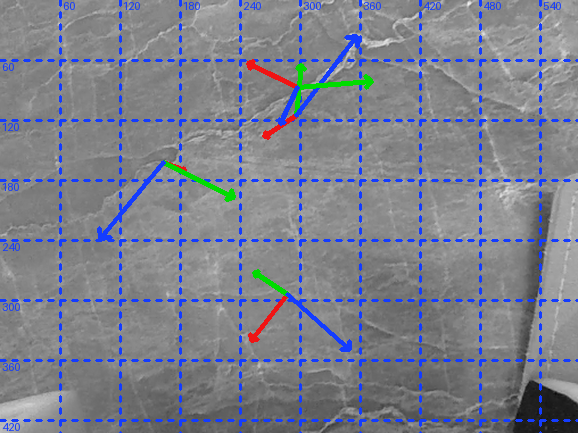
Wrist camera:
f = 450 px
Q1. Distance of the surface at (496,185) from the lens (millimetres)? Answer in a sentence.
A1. The distance from the camera to the surface at (496,185) is 102 mm.

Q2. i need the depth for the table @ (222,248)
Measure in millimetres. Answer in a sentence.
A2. The table @ (222,248) has a depth from the camera of 114 mm.

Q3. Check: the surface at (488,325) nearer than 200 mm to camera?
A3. Yes.

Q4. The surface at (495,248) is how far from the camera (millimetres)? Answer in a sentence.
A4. The surface at (495,248) appears at a camera distance of 99 mm.

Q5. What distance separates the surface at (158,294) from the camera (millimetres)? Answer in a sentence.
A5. The surface at (158,294) is at a depth of 116 mm.

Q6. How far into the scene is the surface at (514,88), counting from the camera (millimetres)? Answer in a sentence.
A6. Measured from the camera, the surface at (514,88) is 105 mm away.

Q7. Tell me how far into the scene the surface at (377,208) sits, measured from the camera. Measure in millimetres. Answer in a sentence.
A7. Seen from the camera, the surface at (377,208) lies at a depth of 107 mm.

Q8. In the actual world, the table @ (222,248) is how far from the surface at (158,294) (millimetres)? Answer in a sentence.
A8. The table @ (222,248) and the surface at (158,294) are 21 mm apart.

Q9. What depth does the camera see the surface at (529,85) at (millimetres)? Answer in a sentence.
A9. In this image, the depth of the surface at (529,85) is roughly 104 mm.

